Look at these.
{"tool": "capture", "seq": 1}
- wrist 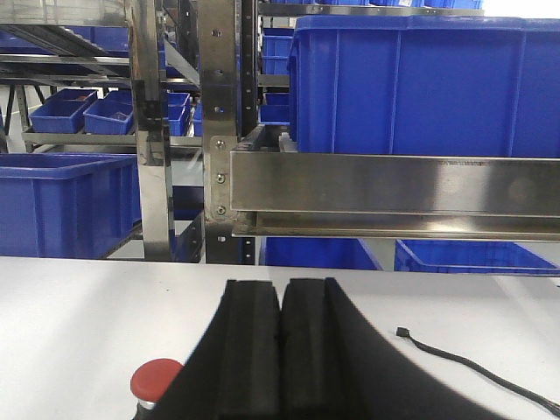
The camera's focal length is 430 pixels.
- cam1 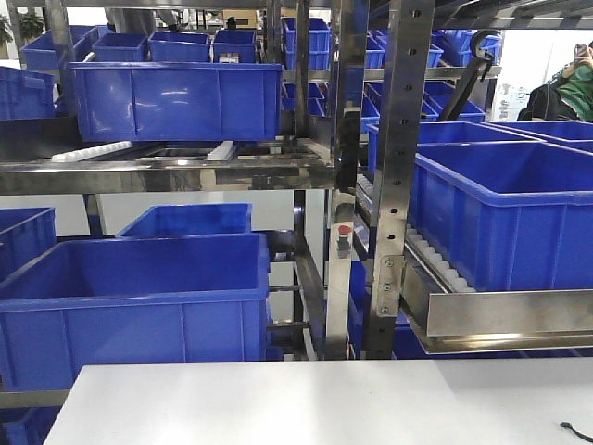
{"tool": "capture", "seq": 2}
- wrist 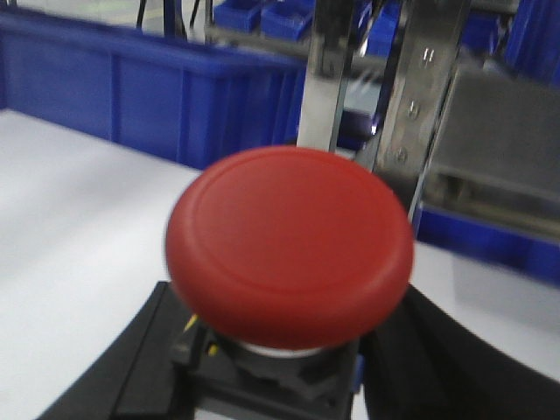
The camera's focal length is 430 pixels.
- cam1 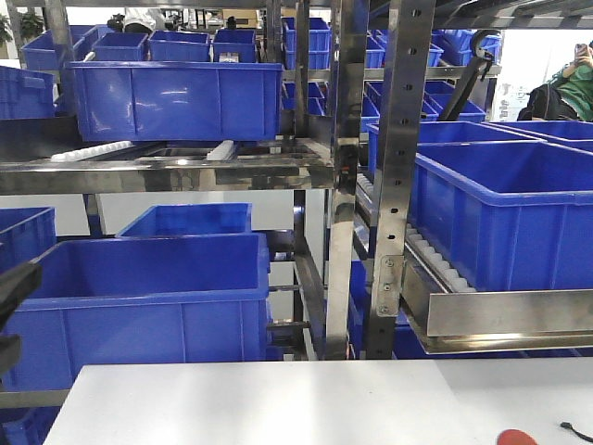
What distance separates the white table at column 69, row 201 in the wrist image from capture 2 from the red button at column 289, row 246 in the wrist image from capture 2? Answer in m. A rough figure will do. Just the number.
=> 0.43
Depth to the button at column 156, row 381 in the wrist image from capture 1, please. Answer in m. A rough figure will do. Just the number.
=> 0.30
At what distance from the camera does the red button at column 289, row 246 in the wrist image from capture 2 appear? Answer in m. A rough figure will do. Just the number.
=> 0.07
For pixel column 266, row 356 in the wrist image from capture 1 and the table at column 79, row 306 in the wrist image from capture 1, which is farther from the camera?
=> table at column 79, row 306 in the wrist image from capture 1
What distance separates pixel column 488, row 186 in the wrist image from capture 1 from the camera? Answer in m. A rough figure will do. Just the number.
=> 0.49
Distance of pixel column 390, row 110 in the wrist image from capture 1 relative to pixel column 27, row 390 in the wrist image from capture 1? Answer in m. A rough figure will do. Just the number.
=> 0.45
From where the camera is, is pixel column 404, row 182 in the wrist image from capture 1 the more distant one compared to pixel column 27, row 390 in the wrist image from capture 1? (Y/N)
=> Y.
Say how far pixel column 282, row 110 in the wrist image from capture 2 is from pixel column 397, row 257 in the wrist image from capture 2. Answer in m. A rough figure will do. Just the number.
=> 0.58
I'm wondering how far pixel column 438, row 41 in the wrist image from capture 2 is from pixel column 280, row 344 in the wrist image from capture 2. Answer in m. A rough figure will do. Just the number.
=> 0.32
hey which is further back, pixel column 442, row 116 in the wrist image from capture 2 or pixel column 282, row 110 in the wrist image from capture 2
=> pixel column 282, row 110 in the wrist image from capture 2
